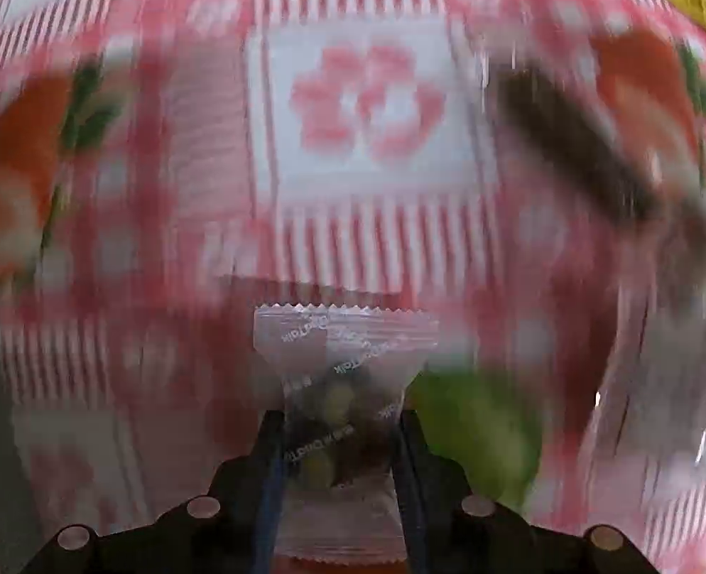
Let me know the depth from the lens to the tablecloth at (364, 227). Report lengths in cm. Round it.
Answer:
around 13 cm
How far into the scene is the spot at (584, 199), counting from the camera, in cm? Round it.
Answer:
around 13 cm
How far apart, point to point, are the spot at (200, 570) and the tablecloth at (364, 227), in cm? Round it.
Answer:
around 10 cm
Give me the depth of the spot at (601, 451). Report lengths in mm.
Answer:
around 128 mm
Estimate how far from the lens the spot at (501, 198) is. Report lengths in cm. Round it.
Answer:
around 13 cm
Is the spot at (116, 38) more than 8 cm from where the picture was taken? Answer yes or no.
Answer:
yes
